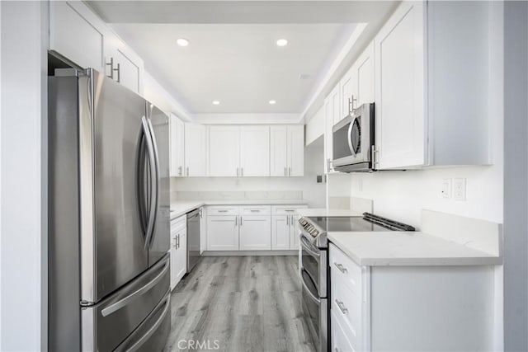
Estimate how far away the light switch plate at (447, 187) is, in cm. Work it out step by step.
Edges: (447, 178), (446, 198)
Actual span ≈ 11.4 cm
Span in the image = √((447 - 446)² + (198 - 178)²) = 20 px
Focal length ≈ 260 px
Distance = focal length · actual span / span in the image = 260 · 11.4 / 20 = 148.2 cm
